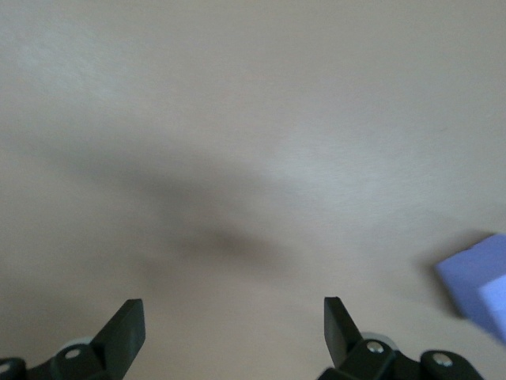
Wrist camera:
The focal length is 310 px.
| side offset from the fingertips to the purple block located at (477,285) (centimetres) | right: 17.5 |
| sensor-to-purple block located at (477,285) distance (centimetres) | 22.3 |
